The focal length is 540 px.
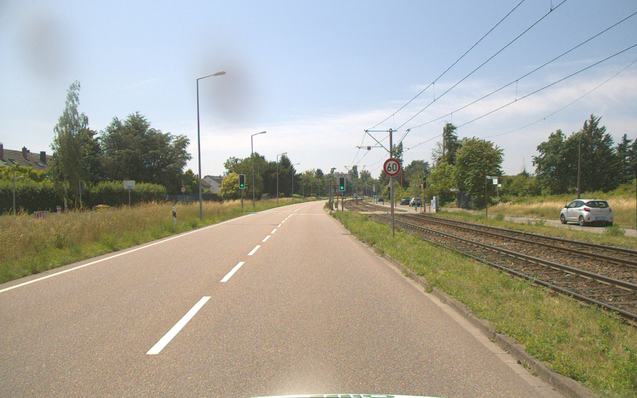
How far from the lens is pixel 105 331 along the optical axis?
5929 mm

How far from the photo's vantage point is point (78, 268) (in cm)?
1130

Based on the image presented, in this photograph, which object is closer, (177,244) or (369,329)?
(369,329)

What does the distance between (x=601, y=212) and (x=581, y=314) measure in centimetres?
2682

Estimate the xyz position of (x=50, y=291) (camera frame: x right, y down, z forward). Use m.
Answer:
(-4.35, 1.45, 8.52)

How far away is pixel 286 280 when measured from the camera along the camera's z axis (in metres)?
9.56

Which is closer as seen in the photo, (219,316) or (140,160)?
(219,316)

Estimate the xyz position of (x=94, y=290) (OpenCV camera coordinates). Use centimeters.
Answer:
(-370, 146, 864)

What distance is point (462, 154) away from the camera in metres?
62.7

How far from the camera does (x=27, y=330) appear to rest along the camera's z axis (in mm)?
6082

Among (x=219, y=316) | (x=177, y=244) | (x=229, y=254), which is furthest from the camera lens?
(x=177, y=244)

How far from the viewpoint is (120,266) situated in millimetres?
11675

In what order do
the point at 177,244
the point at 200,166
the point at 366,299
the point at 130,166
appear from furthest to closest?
the point at 130,166
the point at 200,166
the point at 177,244
the point at 366,299

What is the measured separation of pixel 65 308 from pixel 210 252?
719 centimetres

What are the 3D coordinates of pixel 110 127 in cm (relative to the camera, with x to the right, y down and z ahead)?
(-2829, -871, 7116)

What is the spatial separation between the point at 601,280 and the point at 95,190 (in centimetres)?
5359

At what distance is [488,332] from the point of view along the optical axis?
5.90m

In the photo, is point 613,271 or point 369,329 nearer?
point 369,329

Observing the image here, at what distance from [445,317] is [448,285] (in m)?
1.71

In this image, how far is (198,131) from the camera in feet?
105

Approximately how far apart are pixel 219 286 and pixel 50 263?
5117 mm

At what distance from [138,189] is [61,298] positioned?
5394 cm

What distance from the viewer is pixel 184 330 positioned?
5.93m
